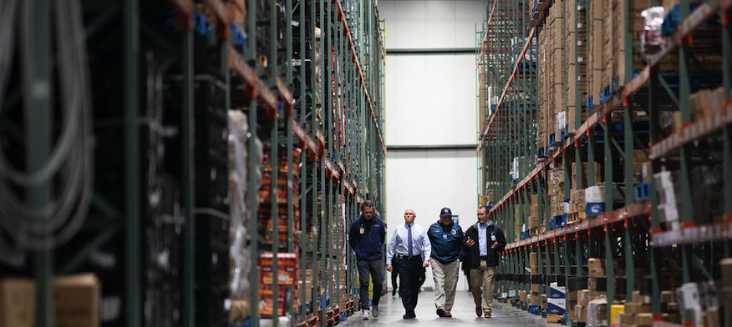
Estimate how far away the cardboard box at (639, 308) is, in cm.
1549.2
